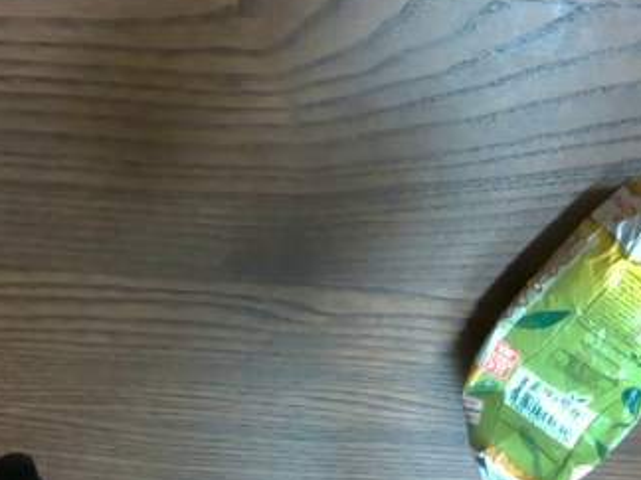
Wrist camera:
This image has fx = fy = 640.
By my estimate, the spot at x=357, y=348 is 11.6 inches from the camera.
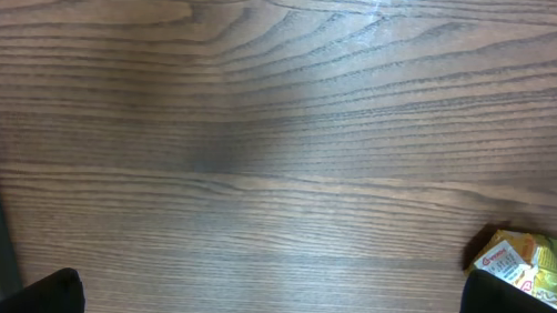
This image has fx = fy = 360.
By my estimate, the spot at x=143, y=10 is 9.7 inches from the camera.
